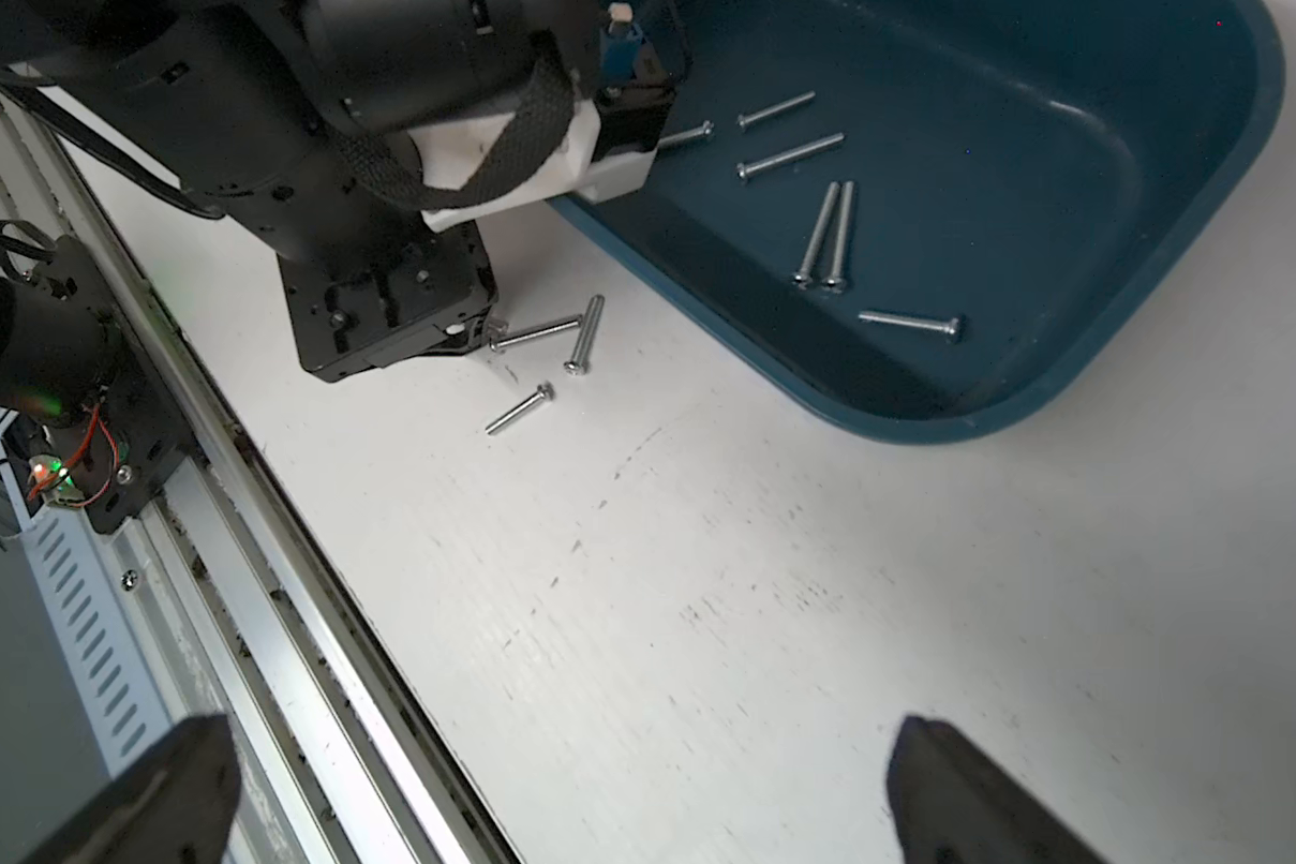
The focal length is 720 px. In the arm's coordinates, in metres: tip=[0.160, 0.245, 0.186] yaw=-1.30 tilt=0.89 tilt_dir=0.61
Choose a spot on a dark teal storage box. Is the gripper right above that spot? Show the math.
Dark teal storage box: pixel (1045, 68)
Going straight down, the gripper lands at: (745, 685)
Offset right in the image ≈ 0.129 m
Offset up in the image ≈ 0.199 m
Image right, in the arm's axes = (cos(yaw), sin(yaw)) = (cos(-1.30), sin(-1.30)) = (0.267, -0.964)
Image up, in the arm's axes = (-sin(yaw), cos(yaw)) = (0.964, 0.267)
Move = offset right × image right + offset up × image up = 0.129 × (0.267, -0.964) + 0.199 × (0.964, 0.267) = (0.226, -0.071) m
Target = tip + move = (0.160, 0.245) + (0.226, -0.071) = (0.386, 0.174) m
Length of the move = √(0.226² + (-0.071)²) = 0.237 m
Lined up (within 0.02 m)? 0.237 ≥ 0.02, so no
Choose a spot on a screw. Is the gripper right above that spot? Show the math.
Screw: pixel (587, 327)
Going straight down, the gripper lands at: (745, 685)
Offset right in the image ≈ -0.054 m
Offset up in the image ≈ 0.133 m
Image right, in the arm's axes = (cos(yaw), sin(yaw)) = (cos(-1.30), sin(-1.30)) = (0.267, -0.964)
Image up, in the arm's axes = (-sin(yaw), cos(yaw)) = (0.964, 0.267)
Move = offset right × image right + offset up × image up = -0.054 × (0.267, -0.964) + 0.133 × (0.964, 0.267) = (0.114, 0.088) m
Target = tip + move = (0.160, 0.245) + (0.114, 0.088) = (0.274, 0.333) m
Length of the move = √(0.114² + 0.088²) = 0.144 m
Lined up (within 0.02 m)? 0.144 ≥ 0.02, so no
